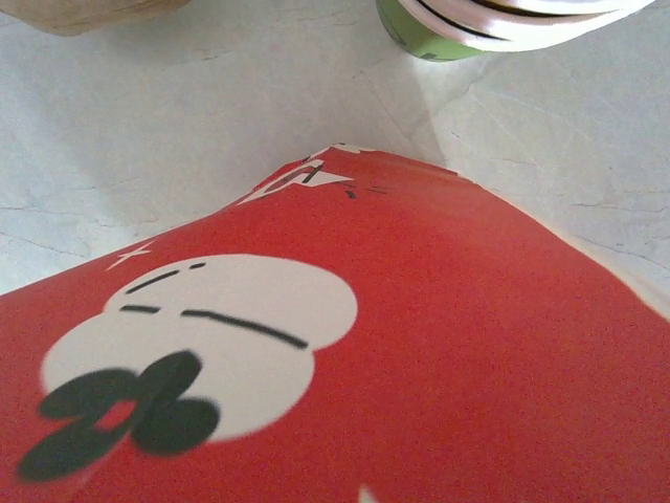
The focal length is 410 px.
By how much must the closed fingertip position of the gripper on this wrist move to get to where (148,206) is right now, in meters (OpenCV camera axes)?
(-0.109, -0.062, 0.149)

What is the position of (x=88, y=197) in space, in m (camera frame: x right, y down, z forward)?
(-0.143, -0.033, 0.242)

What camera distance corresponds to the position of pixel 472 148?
22.4 centimetres

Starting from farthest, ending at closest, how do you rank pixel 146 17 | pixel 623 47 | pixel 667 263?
pixel 667 263 → pixel 623 47 → pixel 146 17

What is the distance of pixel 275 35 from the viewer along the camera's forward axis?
0.212 meters

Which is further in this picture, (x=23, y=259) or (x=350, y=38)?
(x=23, y=259)

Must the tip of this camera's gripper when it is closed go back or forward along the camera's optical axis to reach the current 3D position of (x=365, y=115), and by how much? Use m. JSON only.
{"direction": "forward", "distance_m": 0.129}

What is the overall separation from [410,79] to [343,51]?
0.038m

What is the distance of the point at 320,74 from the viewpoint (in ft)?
0.710

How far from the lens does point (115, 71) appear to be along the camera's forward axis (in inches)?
8.68

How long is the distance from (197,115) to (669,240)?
27.6 centimetres

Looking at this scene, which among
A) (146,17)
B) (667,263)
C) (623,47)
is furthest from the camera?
(667,263)

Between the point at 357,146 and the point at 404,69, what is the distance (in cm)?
4.6

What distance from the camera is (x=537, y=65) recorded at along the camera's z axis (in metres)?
0.210

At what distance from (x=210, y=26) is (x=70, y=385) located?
0.211 m

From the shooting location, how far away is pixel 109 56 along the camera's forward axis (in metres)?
0.218

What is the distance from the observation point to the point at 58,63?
221 millimetres

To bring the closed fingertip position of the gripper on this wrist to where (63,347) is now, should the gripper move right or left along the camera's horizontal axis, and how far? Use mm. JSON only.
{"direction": "left", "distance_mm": 40}

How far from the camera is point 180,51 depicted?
0.216m

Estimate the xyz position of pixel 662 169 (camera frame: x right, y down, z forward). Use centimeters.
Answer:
(18.1, -4.6, 22.2)

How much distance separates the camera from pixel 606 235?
0.234 metres

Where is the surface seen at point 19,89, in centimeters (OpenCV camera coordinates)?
(-17.2, -9.0, 22.6)

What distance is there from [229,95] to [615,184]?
0.217 meters

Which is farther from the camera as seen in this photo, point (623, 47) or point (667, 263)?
point (667, 263)

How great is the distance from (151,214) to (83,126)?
0.197 ft

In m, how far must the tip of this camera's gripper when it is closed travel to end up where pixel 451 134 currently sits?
0.175
